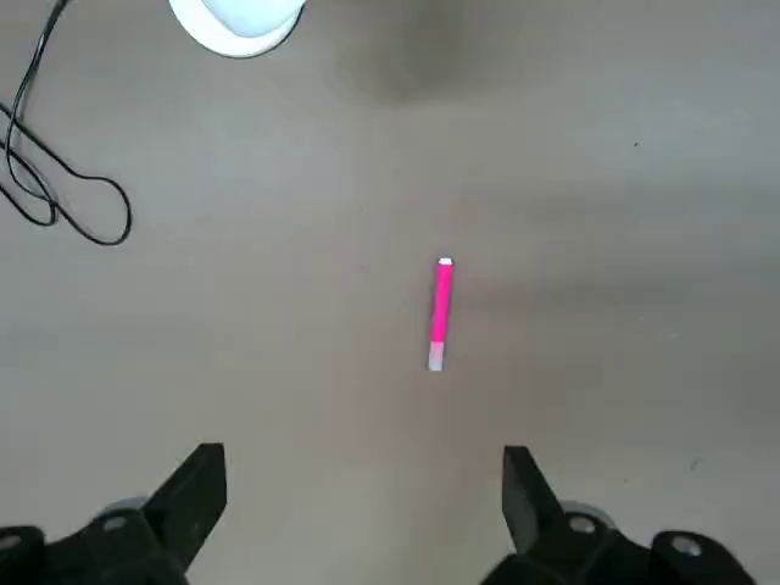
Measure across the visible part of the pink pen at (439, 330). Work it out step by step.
Physical span ≈ 13.5 cm
Edges: (435, 371), (447, 257)
Span in the image = sqrt((447 - 435)^2 + (371 - 257)^2) = 115 px
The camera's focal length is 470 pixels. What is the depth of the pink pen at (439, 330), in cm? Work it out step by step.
Distance = focal length * physical span / span in the image = 470 * 13.5 / 115 = 55.2 cm
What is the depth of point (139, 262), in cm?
54.7
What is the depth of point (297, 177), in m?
0.517
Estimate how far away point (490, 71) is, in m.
0.483
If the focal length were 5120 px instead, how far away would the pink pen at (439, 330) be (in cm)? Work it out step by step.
Distance = focal length * physical span / span in the image = 5120 * 13.5 / 115 = 601.0 cm
